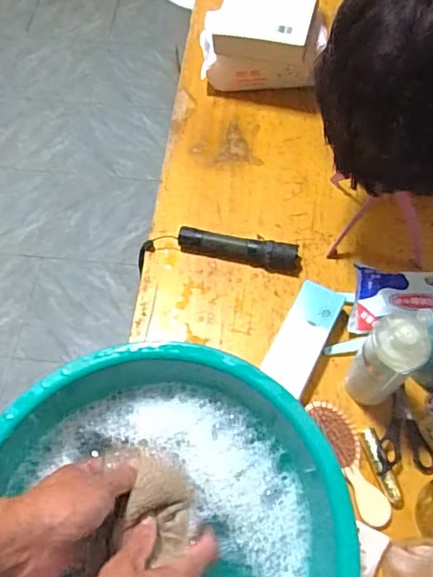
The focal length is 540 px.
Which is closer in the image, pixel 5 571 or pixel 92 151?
pixel 5 571

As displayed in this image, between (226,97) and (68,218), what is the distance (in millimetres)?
1024

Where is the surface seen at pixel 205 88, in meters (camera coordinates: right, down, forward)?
(-0.018, -0.321, 0.845)

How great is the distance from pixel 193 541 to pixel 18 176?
5.173ft

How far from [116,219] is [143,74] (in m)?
0.682

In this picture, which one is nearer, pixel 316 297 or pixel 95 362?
pixel 95 362

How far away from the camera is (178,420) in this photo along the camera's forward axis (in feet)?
1.800

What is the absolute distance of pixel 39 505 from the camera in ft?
1.389

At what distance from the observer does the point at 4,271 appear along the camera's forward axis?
5.461 ft

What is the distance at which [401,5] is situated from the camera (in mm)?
407

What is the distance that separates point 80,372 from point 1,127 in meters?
1.698

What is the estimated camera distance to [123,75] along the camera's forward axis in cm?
204.0

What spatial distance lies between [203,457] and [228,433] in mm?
33

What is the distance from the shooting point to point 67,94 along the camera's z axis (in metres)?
2.010

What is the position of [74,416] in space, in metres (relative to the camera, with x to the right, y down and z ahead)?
(-0.142, 0.127, 0.557)

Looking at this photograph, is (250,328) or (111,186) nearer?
(250,328)

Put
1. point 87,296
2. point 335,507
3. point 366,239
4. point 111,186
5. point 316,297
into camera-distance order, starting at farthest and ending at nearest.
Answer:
point 111,186 > point 87,296 > point 366,239 > point 316,297 > point 335,507

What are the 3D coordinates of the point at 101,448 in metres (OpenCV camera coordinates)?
(-0.113, 0.156, 0.547)

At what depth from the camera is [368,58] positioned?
0.429 meters

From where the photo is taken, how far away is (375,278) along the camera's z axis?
66.3cm

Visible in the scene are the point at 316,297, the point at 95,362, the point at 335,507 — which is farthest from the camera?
the point at 316,297

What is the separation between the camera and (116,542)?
0.495m

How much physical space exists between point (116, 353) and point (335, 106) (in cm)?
30.4
